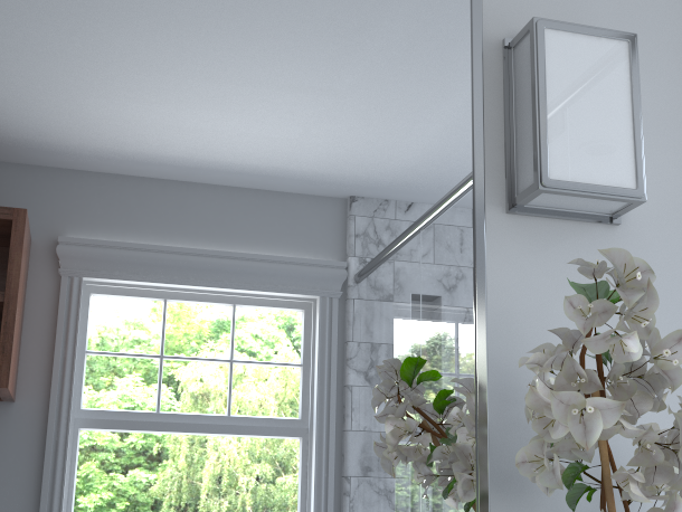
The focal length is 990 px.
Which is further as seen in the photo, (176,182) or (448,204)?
(448,204)

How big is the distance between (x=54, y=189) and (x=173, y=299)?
7.6 inches

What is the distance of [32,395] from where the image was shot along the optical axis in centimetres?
113

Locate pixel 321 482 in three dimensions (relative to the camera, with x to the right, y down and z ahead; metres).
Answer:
(-0.02, 0.27, 1.19)

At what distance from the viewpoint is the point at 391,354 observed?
49.5 inches

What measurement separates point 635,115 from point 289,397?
0.62 m

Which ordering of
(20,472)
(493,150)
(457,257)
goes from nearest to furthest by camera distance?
1. (20,472)
2. (457,257)
3. (493,150)

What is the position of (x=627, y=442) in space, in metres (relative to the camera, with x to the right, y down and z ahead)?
(0.39, 0.25, 1.34)

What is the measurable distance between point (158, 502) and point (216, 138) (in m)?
0.46

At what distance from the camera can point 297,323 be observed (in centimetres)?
124

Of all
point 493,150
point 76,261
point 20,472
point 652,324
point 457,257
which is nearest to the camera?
point 652,324

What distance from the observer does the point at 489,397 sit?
1304mm

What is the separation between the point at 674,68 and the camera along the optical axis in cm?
152

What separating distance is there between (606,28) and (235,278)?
2.32 feet

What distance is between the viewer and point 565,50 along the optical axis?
1.37 metres

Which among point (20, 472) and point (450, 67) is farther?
point (450, 67)

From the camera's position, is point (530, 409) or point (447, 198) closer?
point (530, 409)

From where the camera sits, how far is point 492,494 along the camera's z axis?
4.17 ft

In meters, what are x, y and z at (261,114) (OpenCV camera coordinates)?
(-0.10, -0.18, 1.29)

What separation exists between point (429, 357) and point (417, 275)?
108 millimetres

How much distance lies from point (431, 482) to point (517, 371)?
0.20 metres

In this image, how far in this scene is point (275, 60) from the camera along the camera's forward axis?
4.33ft

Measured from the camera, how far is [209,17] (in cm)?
131
